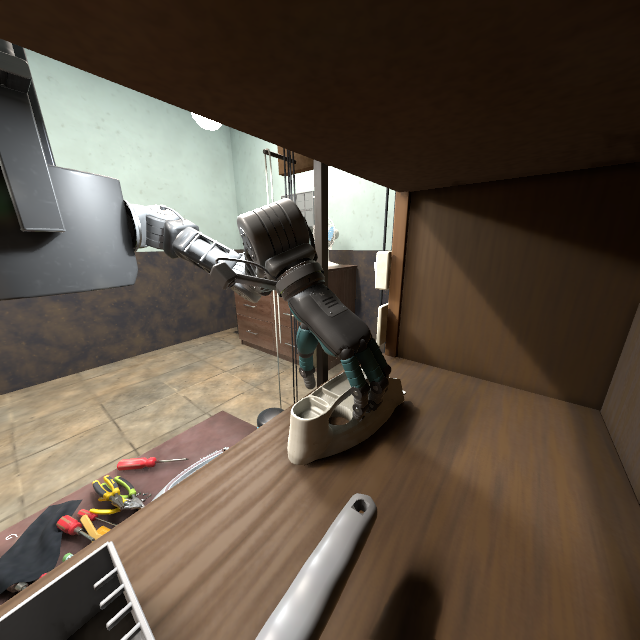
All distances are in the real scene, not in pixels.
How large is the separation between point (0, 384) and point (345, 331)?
9.537 ft

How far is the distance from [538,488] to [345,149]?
38.2cm

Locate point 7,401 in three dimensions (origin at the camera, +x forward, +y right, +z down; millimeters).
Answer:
(1805, -2224, 580)

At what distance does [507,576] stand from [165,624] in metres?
0.236

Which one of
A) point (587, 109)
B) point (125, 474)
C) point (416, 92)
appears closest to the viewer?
point (416, 92)

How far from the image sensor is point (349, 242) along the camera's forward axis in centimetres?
227.4

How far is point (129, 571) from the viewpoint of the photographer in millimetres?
189

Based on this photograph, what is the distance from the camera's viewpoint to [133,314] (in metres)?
2.454

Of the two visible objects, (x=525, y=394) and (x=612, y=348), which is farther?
(x=525, y=394)

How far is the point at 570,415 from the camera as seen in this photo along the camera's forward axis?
354mm

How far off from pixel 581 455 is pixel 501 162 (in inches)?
13.61

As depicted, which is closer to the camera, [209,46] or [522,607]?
[209,46]

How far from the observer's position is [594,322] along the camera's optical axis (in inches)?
13.67

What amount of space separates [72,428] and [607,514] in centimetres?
223.5

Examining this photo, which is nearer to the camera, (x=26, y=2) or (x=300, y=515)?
(x=26, y=2)

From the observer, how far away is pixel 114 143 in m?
2.142

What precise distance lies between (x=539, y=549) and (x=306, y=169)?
0.920m

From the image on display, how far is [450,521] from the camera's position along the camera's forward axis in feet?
0.723

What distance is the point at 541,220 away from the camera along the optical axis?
0.356 metres

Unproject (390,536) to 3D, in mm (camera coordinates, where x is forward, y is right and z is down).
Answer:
(210, 58, 179)

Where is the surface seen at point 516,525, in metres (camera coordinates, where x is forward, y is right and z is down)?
(0.217, 0.168, 0.176)

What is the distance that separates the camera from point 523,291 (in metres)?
0.387

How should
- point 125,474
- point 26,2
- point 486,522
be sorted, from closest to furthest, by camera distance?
point 26,2
point 486,522
point 125,474
